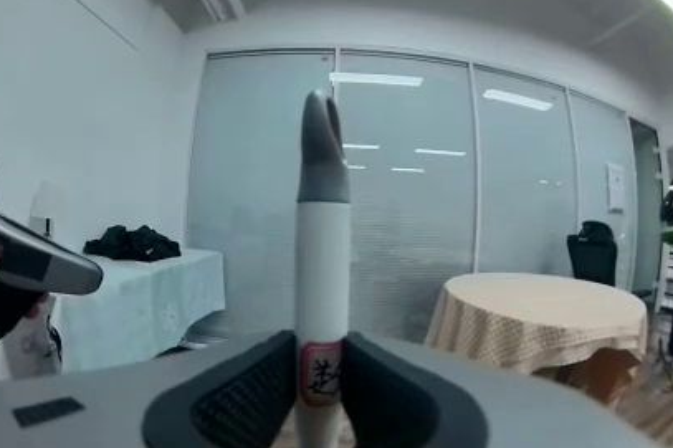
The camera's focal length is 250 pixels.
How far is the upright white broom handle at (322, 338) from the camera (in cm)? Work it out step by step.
Physical size ≈ 1.9 cm
Edge pixels: (296, 338), (343, 338)
Size in pixels = 343 - 296 = 47 px
Distance = focal length · physical size / size in pixels = 250 · 1.9 / 47 = 10.1 cm
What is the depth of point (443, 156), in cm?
169.4
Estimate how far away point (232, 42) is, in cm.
177.2
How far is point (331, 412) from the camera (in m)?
0.101
